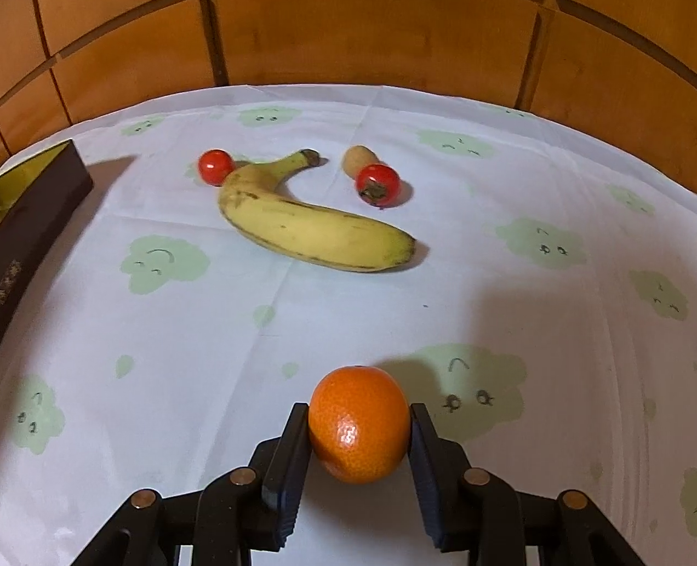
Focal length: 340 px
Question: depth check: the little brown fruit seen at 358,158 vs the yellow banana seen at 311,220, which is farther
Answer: It would be the little brown fruit.

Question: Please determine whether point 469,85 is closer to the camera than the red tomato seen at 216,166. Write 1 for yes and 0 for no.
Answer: 0

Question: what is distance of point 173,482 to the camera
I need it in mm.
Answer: About 107 mm.

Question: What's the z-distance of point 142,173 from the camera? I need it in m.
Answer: Roughly 0.249 m.

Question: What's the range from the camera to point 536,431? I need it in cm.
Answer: 11.9 cm or so.

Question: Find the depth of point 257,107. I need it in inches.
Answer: 12.3 in or so.

